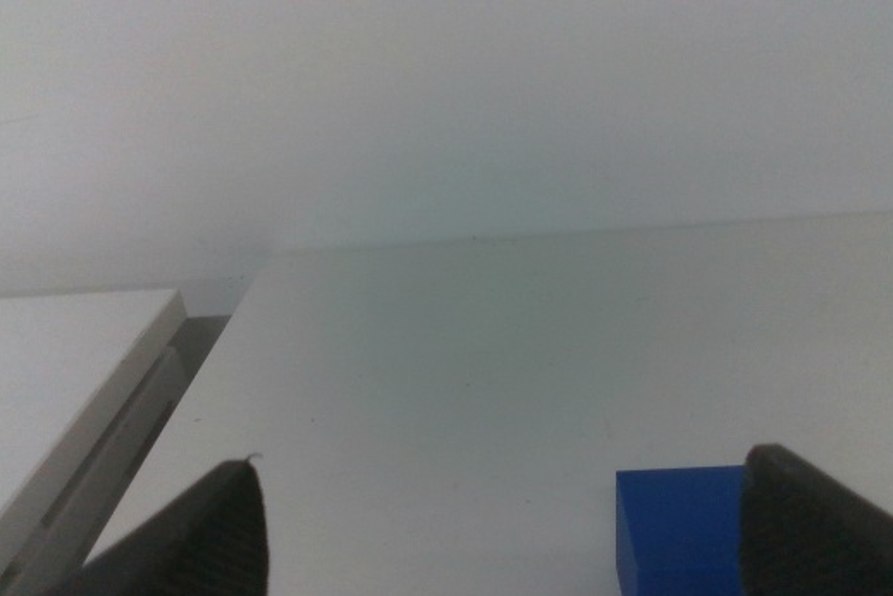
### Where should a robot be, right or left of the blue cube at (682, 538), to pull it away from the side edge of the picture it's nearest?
Left.

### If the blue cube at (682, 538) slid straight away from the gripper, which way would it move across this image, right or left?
Right.

